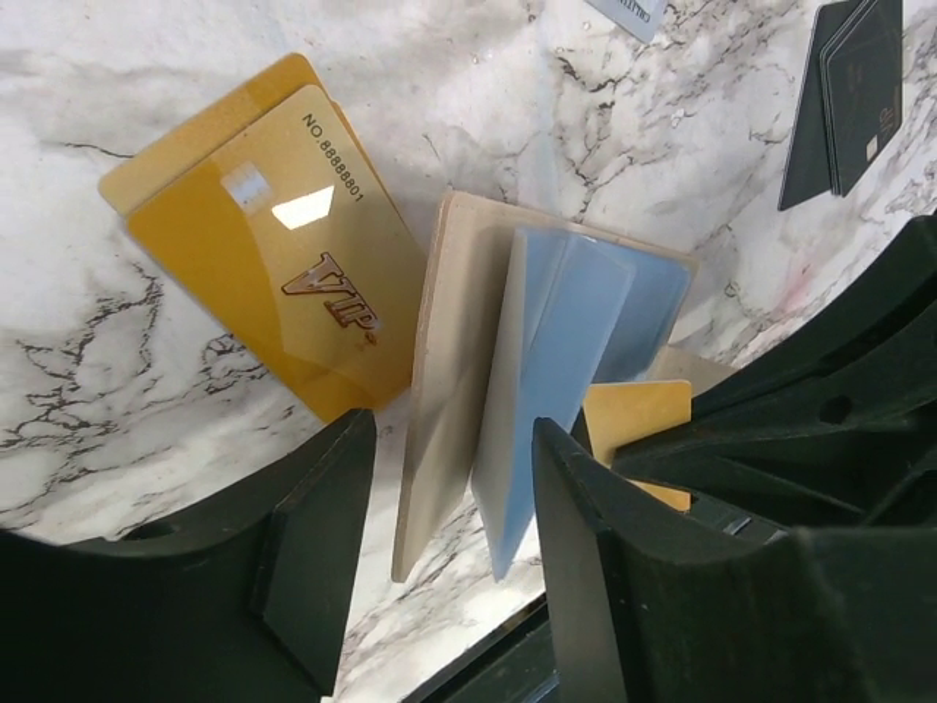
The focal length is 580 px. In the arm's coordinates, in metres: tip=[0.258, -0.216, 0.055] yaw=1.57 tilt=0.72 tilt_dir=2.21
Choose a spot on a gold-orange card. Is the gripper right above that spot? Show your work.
Gold-orange card: at (138, 179)
Where the gripper would land: (438, 422)
Error right in the picture ≈ -0.052 m
Error up in the picture ≈ 0.063 m
Picture right, in the arm's axes = (cos(yaw), sin(yaw)) = (cos(1.57), sin(1.57)) = (0.001, 1.000)
Picture up, in the arm's axes = (-sin(yaw), cos(yaw)) = (-1.000, 0.001)
Move = error right * picture right + error up * picture up = -0.052 * (0.001, 1.000) + 0.063 * (-1.000, 0.001) = (-0.063, -0.052) m
Goal = tip + move = (0.258, -0.216) + (-0.063, -0.052) = (0.195, -0.268) m
Length of the move = sqrt((-0.063)^2 + (-0.052)^2) = 0.082 m
Lined up (within 0.02 m)? 0.082 >= 0.02, so no
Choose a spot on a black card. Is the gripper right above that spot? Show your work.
Black card: at (860, 62)
Where the gripper would land: (438, 422)
Error right in the picture ≈ 0.246 m
Error up in the picture ≈ 0.086 m
Picture right, in the arm's axes = (cos(yaw), sin(yaw)) = (cos(1.57), sin(1.57)) = (0.001, 1.000)
Picture up, in the arm's axes = (-sin(yaw), cos(yaw)) = (-1.000, 0.001)
Move = error right * picture right + error up * picture up = 0.246 * (0.001, 1.000) + 0.086 * (-1.000, 0.001) = (-0.086, 0.246) m
Goal = tip + move = (0.258, -0.216) + (-0.086, 0.246) = (0.172, 0.030) m
Length of the move = sqrt((-0.086)^2 + 0.246^2) = 0.261 m
Lined up (within 0.02 m)? 0.261 >= 0.02, so no
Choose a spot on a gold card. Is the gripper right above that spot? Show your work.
Gold card: at (281, 230)
Where the gripper would land: (438, 422)
Error right in the picture ≈ -0.024 m
Error up in the picture ≈ 0.048 m
Picture right, in the arm's axes = (cos(yaw), sin(yaw)) = (cos(1.57), sin(1.57)) = (0.001, 1.000)
Picture up, in the arm's axes = (-sin(yaw), cos(yaw)) = (-1.000, 0.001)
Move = error right * picture right + error up * picture up = -0.024 * (0.001, 1.000) + 0.048 * (-1.000, 0.001) = (-0.048, -0.024) m
Goal = tip + move = (0.258, -0.216) + (-0.048, -0.024) = (0.210, -0.240) m
Length of the move = sqrt((-0.048)^2 + (-0.024)^2) = 0.054 m
Lined up (within 0.02 m)? 0.054 >= 0.02, so no
